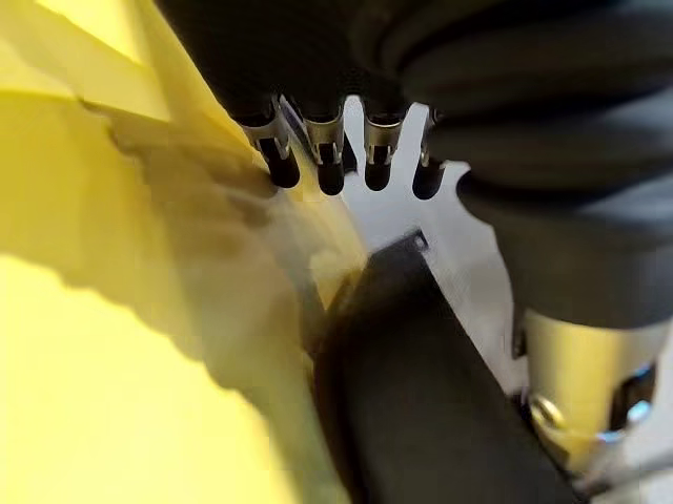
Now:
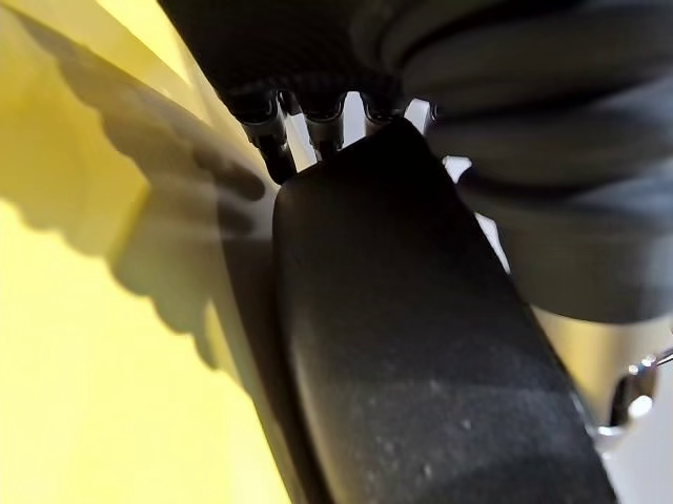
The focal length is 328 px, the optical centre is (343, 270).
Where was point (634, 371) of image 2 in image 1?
on the gripper
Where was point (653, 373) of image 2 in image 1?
on the gripper
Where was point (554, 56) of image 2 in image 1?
on the gripper
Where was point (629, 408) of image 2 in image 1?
on the gripper
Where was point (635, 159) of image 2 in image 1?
on the gripper
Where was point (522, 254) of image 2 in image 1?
on the gripper
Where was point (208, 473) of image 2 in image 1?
out of view
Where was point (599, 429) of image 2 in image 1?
on the gripper
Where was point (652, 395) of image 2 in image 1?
on the gripper
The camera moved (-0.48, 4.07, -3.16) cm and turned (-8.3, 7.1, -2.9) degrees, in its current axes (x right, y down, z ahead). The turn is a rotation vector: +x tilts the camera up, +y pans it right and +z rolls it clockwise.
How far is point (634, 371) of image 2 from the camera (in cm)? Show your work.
Same point in image 1: it moves with the camera, so can't triangulate
Depth ≈ 6.7 cm
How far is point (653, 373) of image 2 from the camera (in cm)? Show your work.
Same point in image 1: it moves with the camera, so can't triangulate
Depth ≈ 6.7 cm
